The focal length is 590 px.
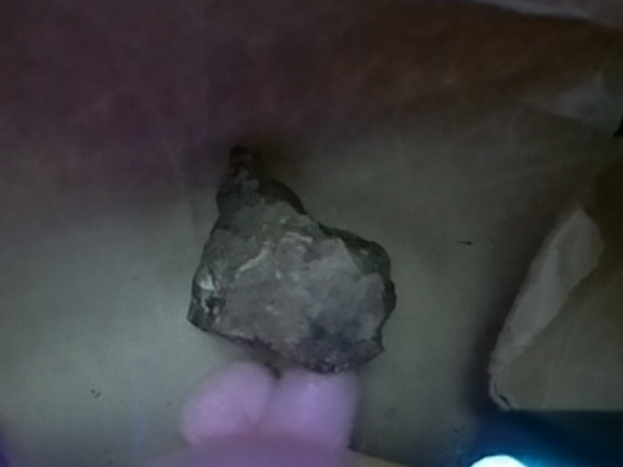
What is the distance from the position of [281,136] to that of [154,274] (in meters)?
0.038

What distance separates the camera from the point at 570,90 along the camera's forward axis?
12.9 cm

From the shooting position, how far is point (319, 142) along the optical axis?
12.4 centimetres

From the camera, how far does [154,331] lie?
0.111m

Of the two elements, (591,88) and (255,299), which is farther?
(591,88)

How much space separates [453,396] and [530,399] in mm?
14

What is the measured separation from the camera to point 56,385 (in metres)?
0.106

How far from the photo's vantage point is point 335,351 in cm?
9.6

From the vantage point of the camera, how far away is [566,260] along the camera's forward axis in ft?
0.335

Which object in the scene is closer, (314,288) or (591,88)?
(314,288)

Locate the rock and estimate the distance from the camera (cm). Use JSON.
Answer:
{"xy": [290, 292], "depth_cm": 9.3}

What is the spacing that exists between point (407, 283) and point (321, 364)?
0.031m

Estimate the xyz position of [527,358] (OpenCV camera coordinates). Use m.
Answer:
(0.041, 0.024, 0.116)

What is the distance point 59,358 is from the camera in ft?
0.353

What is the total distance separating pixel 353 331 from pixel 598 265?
58 millimetres

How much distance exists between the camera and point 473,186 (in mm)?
127

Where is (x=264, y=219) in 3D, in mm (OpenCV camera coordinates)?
(-8, -2, 96)
